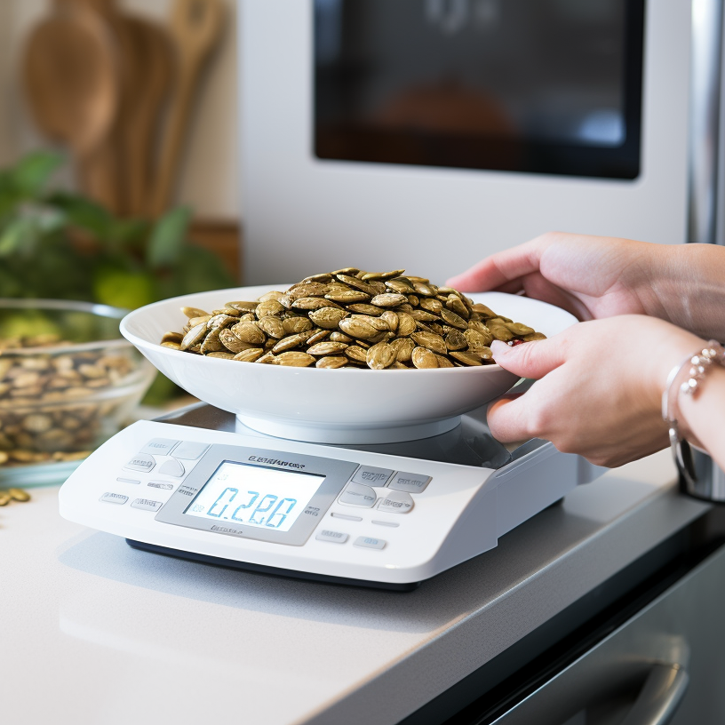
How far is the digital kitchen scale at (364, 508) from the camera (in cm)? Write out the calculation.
Edges: (71, 474), (590, 481)
Physical size ≈ 24.6 cm
Size in pixels = √((590 − 71)² + (481 − 474)²) = 519 px
Focal length ≈ 2800 px
Depth = focal length × physical size / size in pixels = 2800 × 24.6 / 519 = 132.7 cm
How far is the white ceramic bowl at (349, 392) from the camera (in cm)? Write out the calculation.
Edges: (124, 317), (556, 334)
Physical size ≈ 20.5 cm
Size in pixels = √((556 − 124)² + (334 − 317)²) = 432 px
Depth = focal length × physical size / size in pixels = 2800 × 20.5 / 432 = 132.9 cm
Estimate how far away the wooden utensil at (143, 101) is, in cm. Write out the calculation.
Edges: (143, 18), (142, 214)
Physical size ≈ 15.9 cm
Size in pixels = √((143 − 142)² + (214 − 18)²) = 196 px
Depth = focal length × physical size / size in pixels = 2800 × 15.9 / 196 = 227.1 cm
